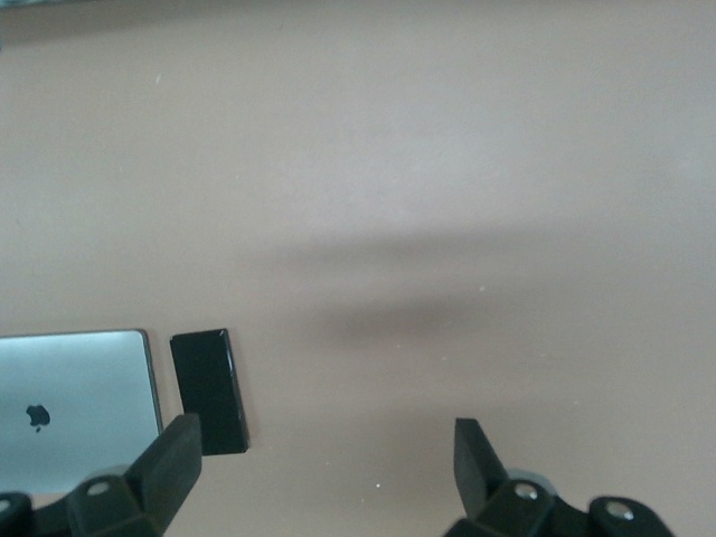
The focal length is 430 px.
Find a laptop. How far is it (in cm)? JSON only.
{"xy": [78, 392], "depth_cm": 53.6}
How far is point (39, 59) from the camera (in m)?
0.488
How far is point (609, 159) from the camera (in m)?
0.459
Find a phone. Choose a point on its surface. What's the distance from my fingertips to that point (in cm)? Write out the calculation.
Where the fingertips would meet: at (332, 427), depth ≈ 16.4 cm
Phone: at (203, 357), depth ≈ 52.1 cm
Forward = object depth − fingertip depth = 52.1 − 16.4 = 35.7 cm
Right of the fingertips ≈ -18.0 cm
Down from the fingertips ≈ 4.6 cm
Straight-line distance = √(forward² + right² + down²) = √(35.7² + (-18.0)² + 4.6²) = 40.2 cm
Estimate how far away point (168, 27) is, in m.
0.472
